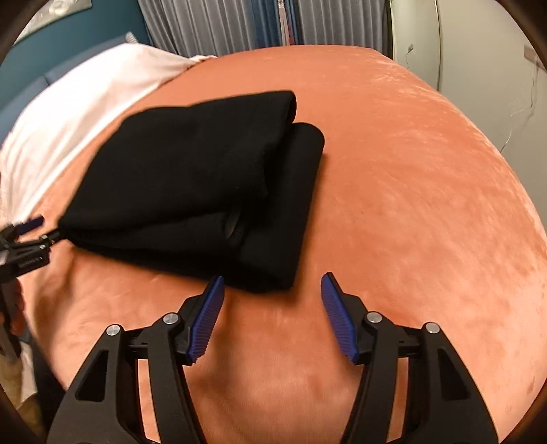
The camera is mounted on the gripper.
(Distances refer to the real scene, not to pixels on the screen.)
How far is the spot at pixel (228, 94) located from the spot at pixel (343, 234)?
47.3 centimetres
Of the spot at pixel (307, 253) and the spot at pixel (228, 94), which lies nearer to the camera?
the spot at pixel (307, 253)
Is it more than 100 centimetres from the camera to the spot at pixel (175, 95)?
no
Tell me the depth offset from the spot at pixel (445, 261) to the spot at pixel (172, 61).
74.7 centimetres
